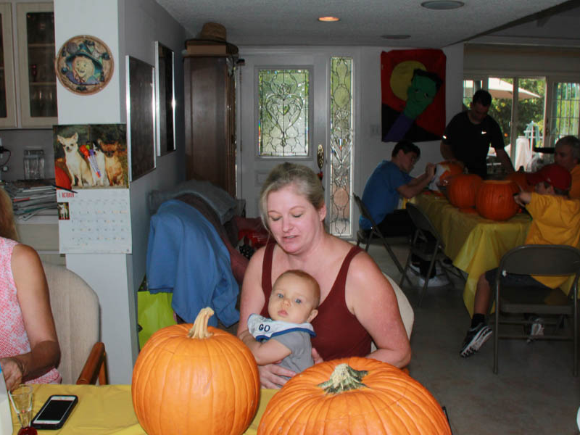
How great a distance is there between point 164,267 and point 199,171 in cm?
159

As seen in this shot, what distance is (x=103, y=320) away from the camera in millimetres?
2877

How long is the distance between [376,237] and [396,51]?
2.28m

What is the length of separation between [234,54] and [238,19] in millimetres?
296

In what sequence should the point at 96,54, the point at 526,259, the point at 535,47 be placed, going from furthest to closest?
the point at 535,47 → the point at 526,259 → the point at 96,54

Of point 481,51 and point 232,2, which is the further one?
point 481,51

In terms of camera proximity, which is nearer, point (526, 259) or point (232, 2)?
point (526, 259)

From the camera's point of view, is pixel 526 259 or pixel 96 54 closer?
pixel 96 54

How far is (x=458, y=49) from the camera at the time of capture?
261 inches

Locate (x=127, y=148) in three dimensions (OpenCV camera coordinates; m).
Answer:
(-0.85, -0.36, 2.81)

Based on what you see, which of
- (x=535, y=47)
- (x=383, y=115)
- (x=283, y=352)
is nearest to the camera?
(x=283, y=352)

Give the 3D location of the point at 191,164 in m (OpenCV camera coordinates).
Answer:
(-0.79, -0.43, 4.29)

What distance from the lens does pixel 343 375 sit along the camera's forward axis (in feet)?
3.10

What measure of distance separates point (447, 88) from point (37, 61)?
190 inches

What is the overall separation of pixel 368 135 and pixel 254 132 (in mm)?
1394

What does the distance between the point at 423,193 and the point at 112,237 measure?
3.04m

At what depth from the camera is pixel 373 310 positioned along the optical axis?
163cm

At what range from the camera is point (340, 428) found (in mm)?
868

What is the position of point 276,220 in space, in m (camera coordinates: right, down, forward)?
(-0.04, 0.01, 1.71)

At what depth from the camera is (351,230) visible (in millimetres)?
6834

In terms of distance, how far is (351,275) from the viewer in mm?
1656

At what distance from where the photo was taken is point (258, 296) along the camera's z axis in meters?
1.81

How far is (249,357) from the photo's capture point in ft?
3.88
